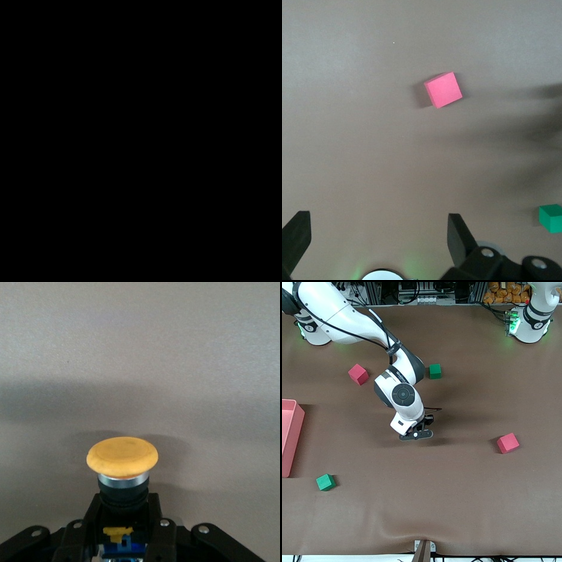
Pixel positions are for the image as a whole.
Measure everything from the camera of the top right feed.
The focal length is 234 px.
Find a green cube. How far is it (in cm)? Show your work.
Location: (554, 218)
Edge pixels: (554, 204), (554, 233)
Size in the image = 233 - 204 = 29 px
Actual size ≈ 7.4 cm
Depth = focal length · actual size / size in the image = 234 · 7.4 / 29 = 59.7 cm
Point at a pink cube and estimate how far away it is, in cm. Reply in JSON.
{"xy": [443, 89], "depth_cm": 49.8}
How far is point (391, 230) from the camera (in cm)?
65.9
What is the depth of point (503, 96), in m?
0.557
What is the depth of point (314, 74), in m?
0.551
